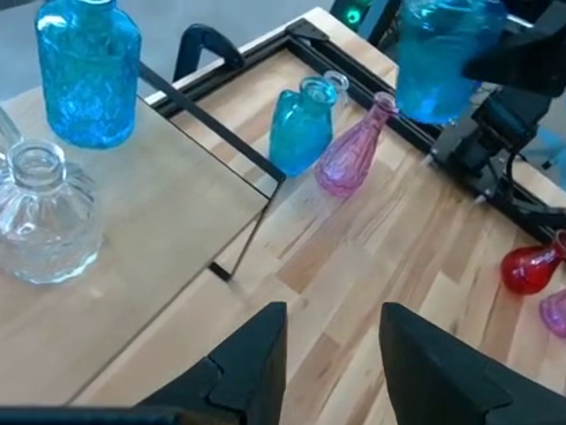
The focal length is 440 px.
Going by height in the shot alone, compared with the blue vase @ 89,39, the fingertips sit lower.
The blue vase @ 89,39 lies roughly 265 mm from the fingertips.
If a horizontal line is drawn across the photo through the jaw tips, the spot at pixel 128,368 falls below it.
